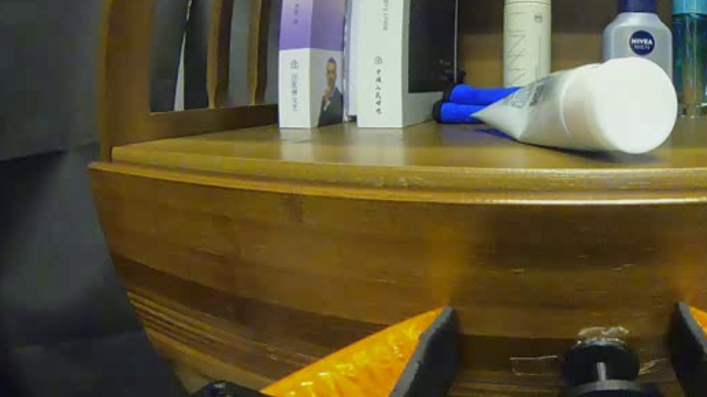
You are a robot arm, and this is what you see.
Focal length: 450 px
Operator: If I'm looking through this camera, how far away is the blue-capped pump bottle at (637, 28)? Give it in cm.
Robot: 27.8
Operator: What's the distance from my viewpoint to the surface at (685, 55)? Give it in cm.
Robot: 27.6
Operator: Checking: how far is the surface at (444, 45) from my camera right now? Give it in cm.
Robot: 37.3
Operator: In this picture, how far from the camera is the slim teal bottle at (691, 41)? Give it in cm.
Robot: 27.0
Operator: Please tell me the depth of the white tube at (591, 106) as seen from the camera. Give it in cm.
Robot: 13.0
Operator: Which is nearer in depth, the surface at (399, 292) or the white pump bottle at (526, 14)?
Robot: surface at (399, 292)
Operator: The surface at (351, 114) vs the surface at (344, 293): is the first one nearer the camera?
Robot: No
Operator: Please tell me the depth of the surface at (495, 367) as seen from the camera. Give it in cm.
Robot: 15.0
